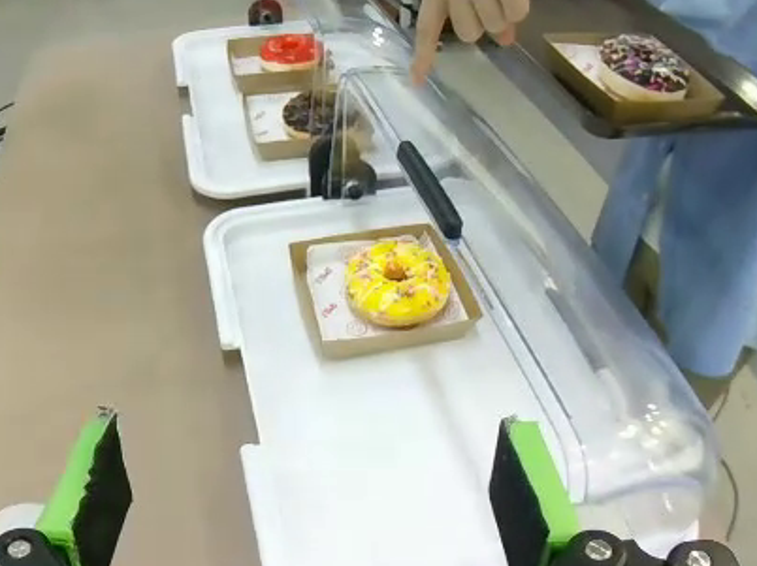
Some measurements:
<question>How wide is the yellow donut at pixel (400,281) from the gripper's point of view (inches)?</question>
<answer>3.5 inches</answer>
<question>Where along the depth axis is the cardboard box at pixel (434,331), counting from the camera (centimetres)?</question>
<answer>56.6 centimetres</answer>
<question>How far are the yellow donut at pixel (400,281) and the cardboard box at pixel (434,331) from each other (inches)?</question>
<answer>2.4 inches</answer>
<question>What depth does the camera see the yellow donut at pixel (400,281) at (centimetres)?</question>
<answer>60.4 centimetres</answer>
